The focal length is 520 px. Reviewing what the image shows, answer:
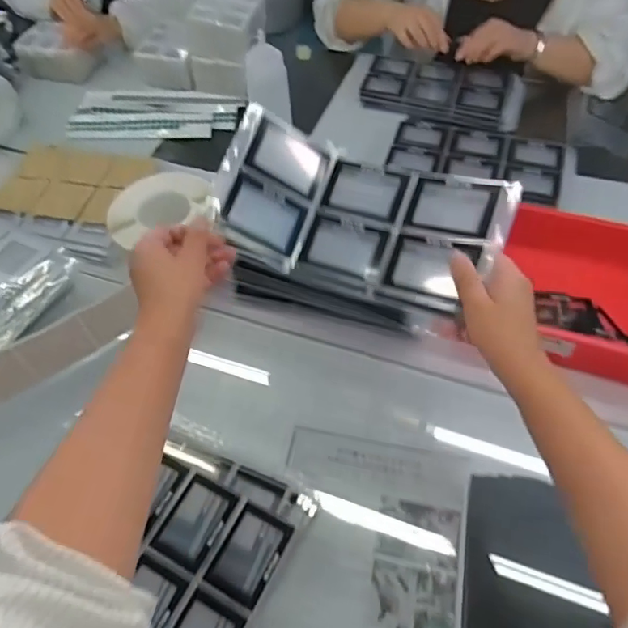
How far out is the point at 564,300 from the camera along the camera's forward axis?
28.83 inches

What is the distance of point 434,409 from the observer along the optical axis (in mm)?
1249

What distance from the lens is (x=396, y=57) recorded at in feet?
3.526

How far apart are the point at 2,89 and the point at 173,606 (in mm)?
990

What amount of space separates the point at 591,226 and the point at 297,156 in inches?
18.02

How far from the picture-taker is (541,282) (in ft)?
2.537

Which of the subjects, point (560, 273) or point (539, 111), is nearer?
point (560, 273)

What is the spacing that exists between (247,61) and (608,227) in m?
0.578

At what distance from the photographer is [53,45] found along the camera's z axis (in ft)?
3.519

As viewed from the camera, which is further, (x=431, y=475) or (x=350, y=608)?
(x=431, y=475)

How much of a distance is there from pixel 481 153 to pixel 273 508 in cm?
64.4

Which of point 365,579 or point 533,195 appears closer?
point 365,579

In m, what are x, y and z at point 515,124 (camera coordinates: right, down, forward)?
(0.376, -0.355, 0.963)

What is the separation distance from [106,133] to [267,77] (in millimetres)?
382

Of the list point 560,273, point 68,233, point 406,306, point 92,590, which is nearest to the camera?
point 92,590

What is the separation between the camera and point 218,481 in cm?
57.4

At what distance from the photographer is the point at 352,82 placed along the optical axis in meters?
1.067

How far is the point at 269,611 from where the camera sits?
0.537 meters

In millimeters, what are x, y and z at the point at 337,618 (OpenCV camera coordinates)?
(25, 317, 535)

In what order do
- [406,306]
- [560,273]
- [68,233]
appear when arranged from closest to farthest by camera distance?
[406,306] → [560,273] → [68,233]

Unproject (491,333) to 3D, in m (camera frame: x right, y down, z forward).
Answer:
(0.156, 0.017, 0.452)

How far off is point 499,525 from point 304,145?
649mm

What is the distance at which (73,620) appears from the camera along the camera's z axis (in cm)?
26.1
